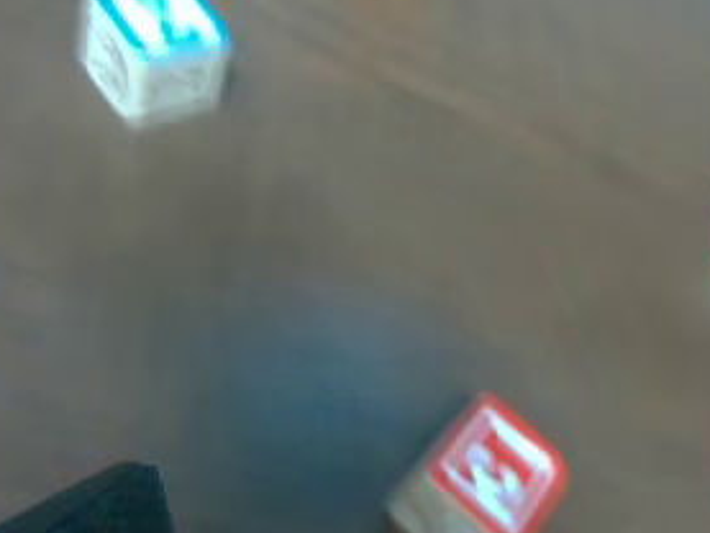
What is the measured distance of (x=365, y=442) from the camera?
23.8cm

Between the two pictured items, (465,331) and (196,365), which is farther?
(465,331)

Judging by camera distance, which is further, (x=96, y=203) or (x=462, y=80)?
(x=462, y=80)

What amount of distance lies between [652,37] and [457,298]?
0.21 m

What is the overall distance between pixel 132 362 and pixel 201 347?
0.057 feet

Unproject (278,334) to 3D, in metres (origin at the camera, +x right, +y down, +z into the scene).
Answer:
(-0.020, 0.019, 0.248)

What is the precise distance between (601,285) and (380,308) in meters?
0.09

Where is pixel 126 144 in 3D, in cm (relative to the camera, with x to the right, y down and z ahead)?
(-6.6, -3.7, 26.8)

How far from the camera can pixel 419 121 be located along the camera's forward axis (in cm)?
30.9

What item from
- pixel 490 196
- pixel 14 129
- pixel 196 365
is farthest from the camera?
pixel 490 196

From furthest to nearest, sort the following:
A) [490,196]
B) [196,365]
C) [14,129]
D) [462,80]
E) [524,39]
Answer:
[524,39] > [462,80] > [490,196] > [14,129] > [196,365]

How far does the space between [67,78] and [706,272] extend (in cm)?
23.6

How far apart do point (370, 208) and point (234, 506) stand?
0.10m

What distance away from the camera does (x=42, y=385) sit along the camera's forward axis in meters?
0.22

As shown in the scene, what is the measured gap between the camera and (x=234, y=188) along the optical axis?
0.27 meters

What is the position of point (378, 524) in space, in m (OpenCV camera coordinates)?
(0.007, 0.067, 0.227)

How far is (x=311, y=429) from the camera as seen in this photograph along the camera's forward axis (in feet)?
0.77

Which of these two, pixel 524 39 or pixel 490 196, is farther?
pixel 524 39

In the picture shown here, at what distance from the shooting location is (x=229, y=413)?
0.762ft

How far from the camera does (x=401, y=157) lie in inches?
11.70

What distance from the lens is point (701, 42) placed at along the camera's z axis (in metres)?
0.40

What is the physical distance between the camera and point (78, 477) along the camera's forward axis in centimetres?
21.5

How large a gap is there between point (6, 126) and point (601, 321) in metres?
0.19
